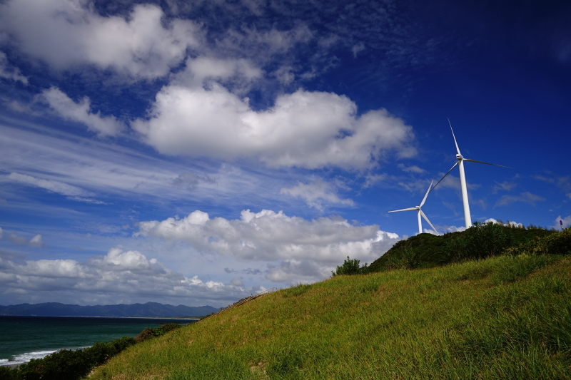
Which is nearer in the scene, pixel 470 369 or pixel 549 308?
pixel 470 369

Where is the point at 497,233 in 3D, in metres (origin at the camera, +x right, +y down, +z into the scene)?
(23.29, 4.78, 36.12)

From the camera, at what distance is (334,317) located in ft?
57.4

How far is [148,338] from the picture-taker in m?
28.8

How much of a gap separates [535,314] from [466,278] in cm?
1156

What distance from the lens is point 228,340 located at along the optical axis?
59.9 feet

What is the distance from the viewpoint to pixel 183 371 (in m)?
13.6

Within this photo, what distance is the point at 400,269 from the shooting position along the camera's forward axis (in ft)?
97.1

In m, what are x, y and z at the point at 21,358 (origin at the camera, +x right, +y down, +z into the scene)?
(-33.55, 21.37, 41.78)

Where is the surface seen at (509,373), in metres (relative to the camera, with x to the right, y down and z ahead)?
(3.81, 3.13, 5.59)

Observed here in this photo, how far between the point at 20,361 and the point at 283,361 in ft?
139

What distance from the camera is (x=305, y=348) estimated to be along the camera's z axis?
41.8ft

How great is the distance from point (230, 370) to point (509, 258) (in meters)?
17.6

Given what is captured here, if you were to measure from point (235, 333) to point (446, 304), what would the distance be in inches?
486

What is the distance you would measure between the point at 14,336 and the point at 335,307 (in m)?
89.5

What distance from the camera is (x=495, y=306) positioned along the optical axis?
407 inches

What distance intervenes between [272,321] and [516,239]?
42693 mm

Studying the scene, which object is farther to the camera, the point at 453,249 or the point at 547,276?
the point at 453,249

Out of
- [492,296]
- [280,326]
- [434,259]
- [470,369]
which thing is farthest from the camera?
[434,259]

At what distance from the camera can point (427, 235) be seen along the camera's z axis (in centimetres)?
6369

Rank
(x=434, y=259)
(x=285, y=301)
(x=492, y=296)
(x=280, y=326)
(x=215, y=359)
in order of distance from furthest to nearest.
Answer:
(x=434, y=259) > (x=285, y=301) > (x=280, y=326) > (x=215, y=359) > (x=492, y=296)

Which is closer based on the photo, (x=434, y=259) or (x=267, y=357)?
(x=267, y=357)

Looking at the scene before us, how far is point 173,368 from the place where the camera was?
14.8m
